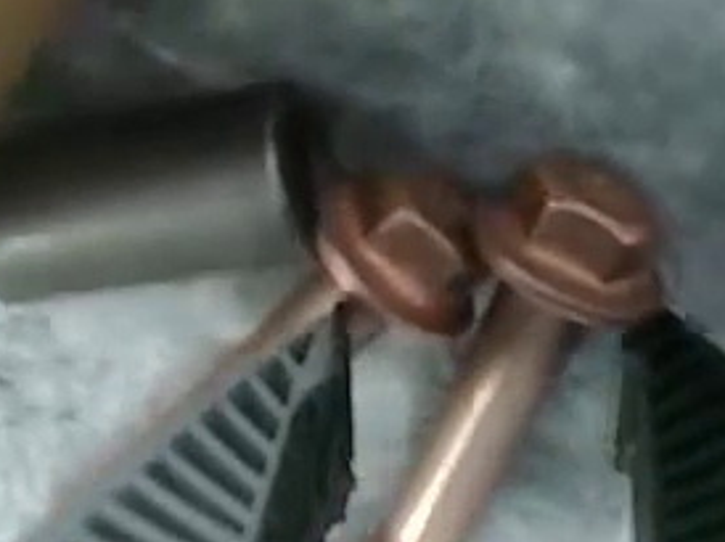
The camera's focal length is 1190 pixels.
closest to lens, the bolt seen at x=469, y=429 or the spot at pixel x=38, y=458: bolt seen at x=469, y=429
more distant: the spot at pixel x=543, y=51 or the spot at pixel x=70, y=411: spot at pixel x=70, y=411
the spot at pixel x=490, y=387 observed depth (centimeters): 13
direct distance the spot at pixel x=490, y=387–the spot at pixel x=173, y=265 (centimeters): 4
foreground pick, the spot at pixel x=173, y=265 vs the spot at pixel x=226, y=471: spot at pixel x=226, y=471
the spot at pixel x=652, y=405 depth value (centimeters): 11
